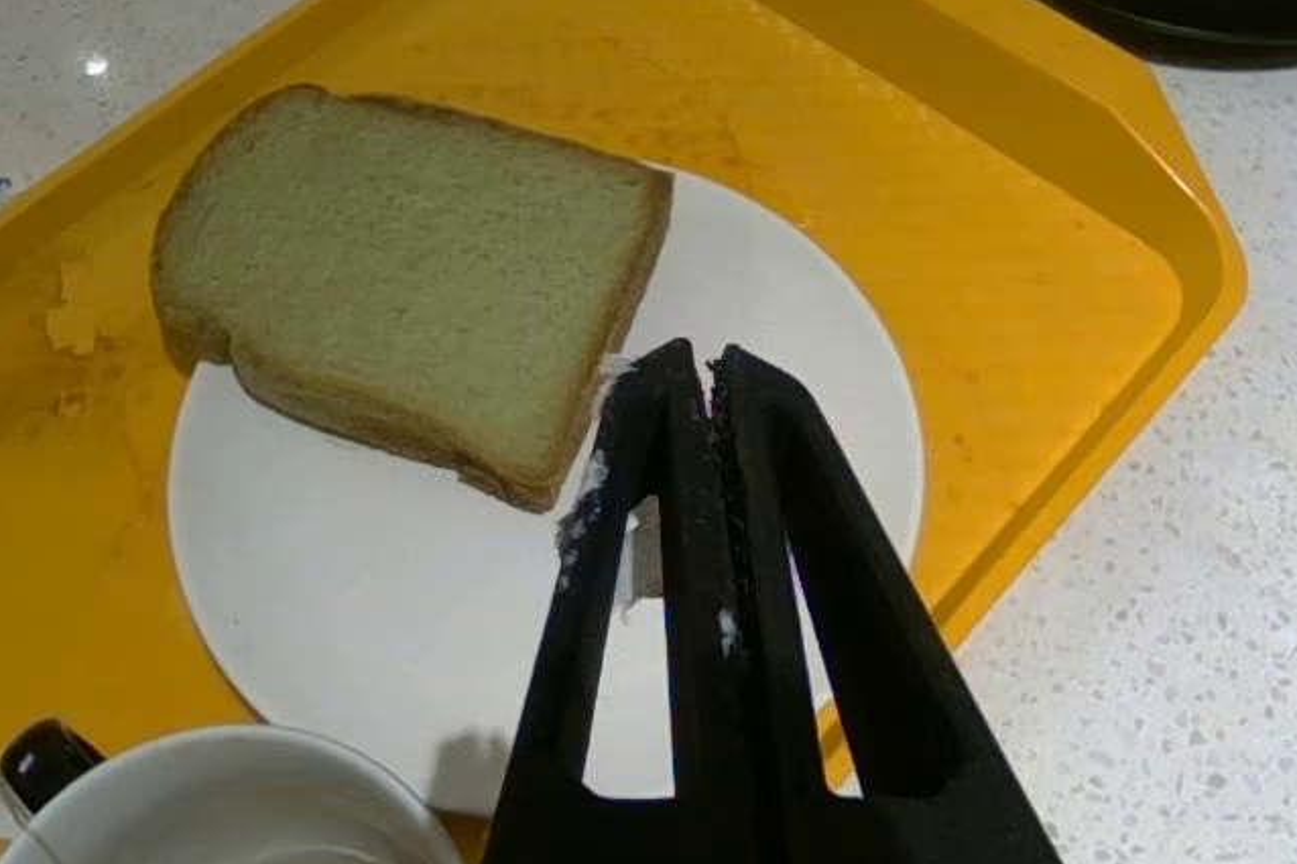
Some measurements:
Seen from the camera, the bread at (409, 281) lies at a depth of 14.8 in.
